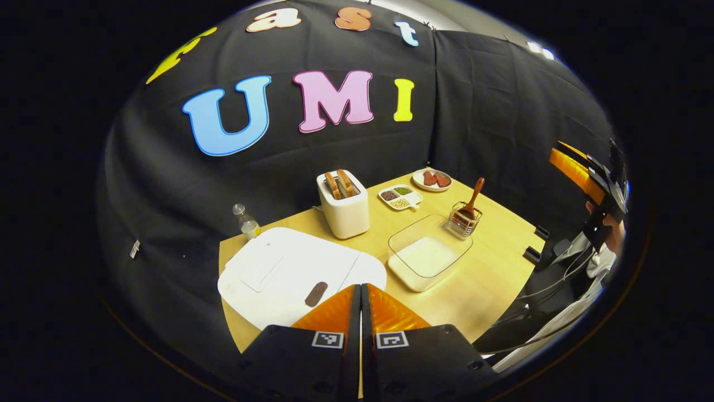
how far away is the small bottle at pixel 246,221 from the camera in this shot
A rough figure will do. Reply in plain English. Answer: Seen from the camera, the small bottle at pixel 246,221 lies at a depth of 0.50 meters.
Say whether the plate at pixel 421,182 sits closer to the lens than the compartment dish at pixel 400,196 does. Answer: No.
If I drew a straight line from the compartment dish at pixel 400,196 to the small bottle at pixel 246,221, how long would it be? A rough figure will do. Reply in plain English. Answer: The Euclidean distance from the compartment dish at pixel 400,196 to the small bottle at pixel 246,221 measures 0.60 meters.
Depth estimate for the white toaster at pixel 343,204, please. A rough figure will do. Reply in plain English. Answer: The depth of the white toaster at pixel 343,204 is 0.50 meters.
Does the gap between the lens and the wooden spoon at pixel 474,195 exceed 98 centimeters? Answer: No.
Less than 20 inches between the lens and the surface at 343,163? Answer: No.
